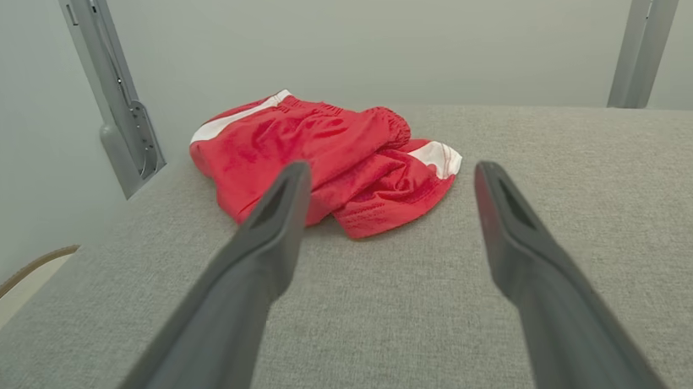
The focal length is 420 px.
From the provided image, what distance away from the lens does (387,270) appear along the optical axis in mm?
273

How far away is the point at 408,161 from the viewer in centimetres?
32.6

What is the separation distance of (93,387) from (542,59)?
0.760m

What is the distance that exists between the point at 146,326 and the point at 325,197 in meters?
0.134

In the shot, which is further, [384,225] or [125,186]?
[125,186]

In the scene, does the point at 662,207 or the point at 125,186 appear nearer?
the point at 662,207

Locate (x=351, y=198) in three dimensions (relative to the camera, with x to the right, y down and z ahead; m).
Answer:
(0.004, 0.003, 0.296)

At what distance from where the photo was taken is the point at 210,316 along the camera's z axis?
69 millimetres

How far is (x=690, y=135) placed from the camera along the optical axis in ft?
1.231

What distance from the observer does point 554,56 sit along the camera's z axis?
69.6cm

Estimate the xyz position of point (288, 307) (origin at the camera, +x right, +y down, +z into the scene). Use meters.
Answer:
(-0.035, 0.069, 0.262)

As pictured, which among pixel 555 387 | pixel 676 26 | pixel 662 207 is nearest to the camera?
pixel 555 387

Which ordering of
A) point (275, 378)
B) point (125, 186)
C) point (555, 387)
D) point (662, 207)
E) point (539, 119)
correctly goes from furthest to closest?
1. point (125, 186)
2. point (539, 119)
3. point (662, 207)
4. point (275, 378)
5. point (555, 387)

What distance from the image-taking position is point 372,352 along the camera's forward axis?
0.233 meters

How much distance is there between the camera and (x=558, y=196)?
311 millimetres

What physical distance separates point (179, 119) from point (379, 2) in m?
0.508

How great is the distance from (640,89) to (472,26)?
332mm

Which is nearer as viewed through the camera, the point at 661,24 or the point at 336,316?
the point at 336,316

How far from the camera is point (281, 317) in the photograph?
0.843 ft

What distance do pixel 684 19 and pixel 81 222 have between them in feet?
3.575

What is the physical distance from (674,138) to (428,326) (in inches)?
12.85

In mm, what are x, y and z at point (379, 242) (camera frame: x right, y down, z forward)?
(23, 33, 293)

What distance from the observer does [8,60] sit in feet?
1.914
